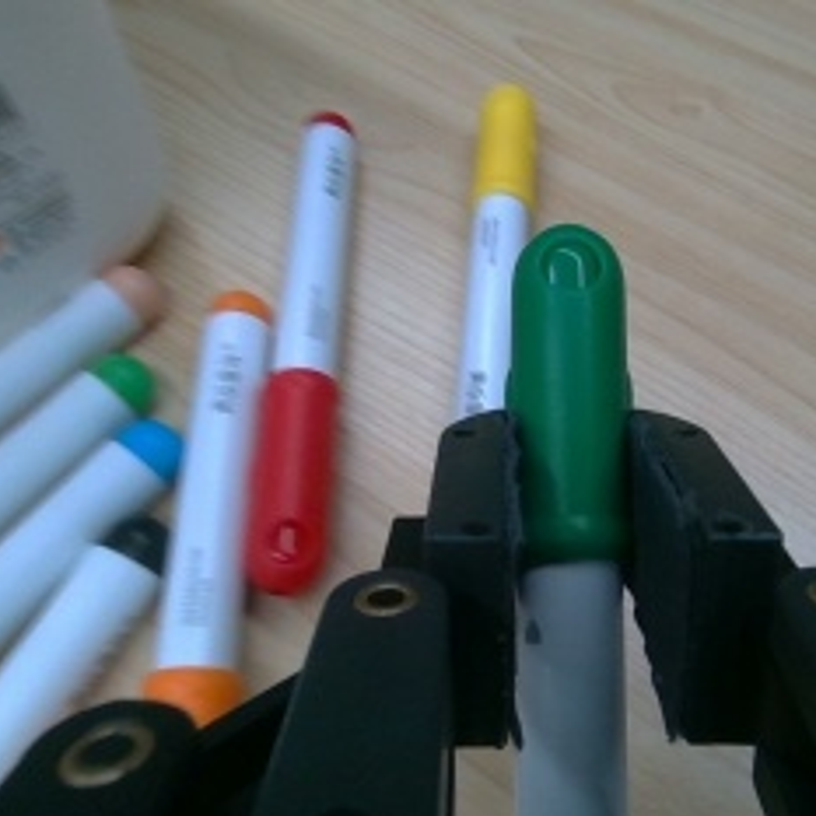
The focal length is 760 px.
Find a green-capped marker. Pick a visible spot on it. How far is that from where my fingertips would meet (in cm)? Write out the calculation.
Where the fingertips would meet: pixel (566, 478), depth ≈ 11.2 cm
Green-capped marker: pixel (569, 383), depth ≈ 10.2 cm
Forward = object depth - fingertip depth = 10.2 - 11.2 = -1.0 cm
Right of the fingertips ≈ 0.0 cm
Down from the fingertips ≈ -1.3 cm
Straight-line distance = √(forward² + right² + down²) = √((-1.0)² + 0.0² + (-1.3)²) = 1.6 cm
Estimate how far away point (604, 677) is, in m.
0.092
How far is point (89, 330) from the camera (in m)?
0.171
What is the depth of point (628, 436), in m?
0.103
